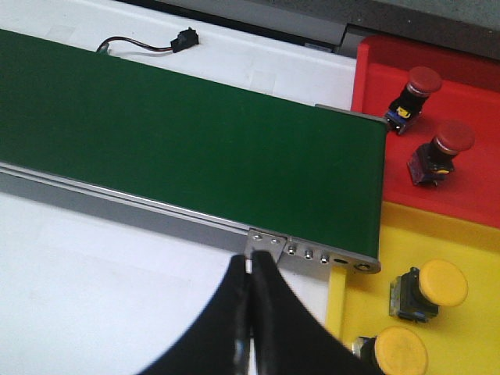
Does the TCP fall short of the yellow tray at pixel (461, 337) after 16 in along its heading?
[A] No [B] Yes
[A] No
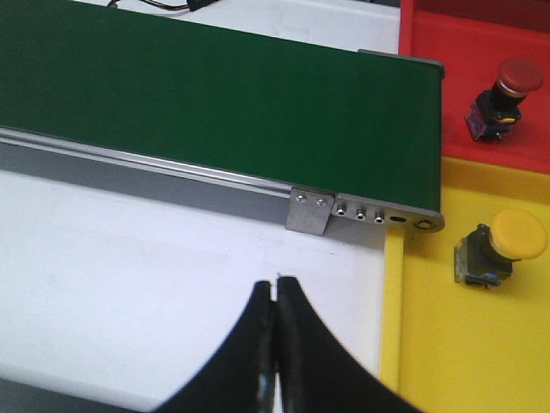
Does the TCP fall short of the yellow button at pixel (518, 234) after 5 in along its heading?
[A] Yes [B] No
[A] Yes
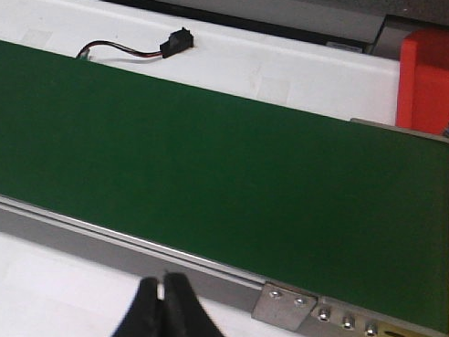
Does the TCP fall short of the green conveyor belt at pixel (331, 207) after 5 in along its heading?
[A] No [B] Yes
[B] Yes
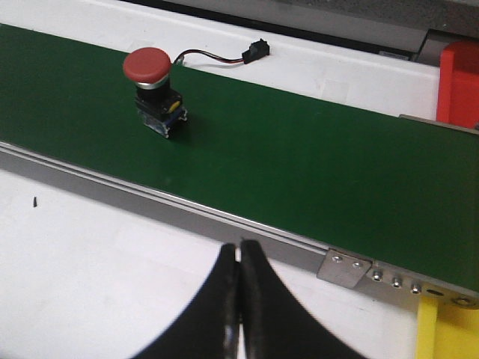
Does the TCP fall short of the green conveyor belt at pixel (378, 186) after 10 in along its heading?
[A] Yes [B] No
[B] No
